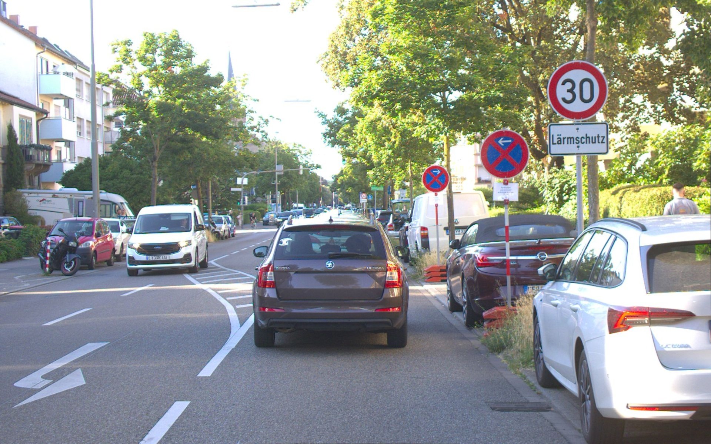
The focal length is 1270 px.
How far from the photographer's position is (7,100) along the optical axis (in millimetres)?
67914

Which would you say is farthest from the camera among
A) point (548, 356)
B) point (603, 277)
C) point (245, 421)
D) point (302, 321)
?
point (302, 321)

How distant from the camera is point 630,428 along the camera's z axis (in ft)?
27.4

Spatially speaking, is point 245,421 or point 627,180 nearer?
point 245,421

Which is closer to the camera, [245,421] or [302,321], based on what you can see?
[245,421]

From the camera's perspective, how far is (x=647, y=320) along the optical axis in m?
7.40

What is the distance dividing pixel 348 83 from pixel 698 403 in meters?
28.3

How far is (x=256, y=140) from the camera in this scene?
72.7m

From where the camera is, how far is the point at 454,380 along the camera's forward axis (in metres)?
11.8

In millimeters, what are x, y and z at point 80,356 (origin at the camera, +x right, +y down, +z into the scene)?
(-2951, 1488, 13711)

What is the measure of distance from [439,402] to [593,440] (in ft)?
8.24

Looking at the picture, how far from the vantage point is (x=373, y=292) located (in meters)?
13.2

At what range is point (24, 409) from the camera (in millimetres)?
9859

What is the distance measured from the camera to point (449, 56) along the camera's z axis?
2758 centimetres

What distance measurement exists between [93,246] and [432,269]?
12.7 metres

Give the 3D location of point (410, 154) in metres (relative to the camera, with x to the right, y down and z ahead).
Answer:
(2.24, -2.45, 49.96)

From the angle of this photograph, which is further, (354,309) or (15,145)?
(15,145)

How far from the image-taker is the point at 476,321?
16.5 metres

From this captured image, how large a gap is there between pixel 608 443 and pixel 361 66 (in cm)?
2730

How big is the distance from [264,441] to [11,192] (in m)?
64.4

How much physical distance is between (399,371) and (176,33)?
4163 centimetres

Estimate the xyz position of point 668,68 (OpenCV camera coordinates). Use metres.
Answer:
(8.78, -4.11, 35.27)

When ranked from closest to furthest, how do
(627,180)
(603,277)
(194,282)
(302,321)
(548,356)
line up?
(603,277) → (548,356) → (302,321) → (194,282) → (627,180)
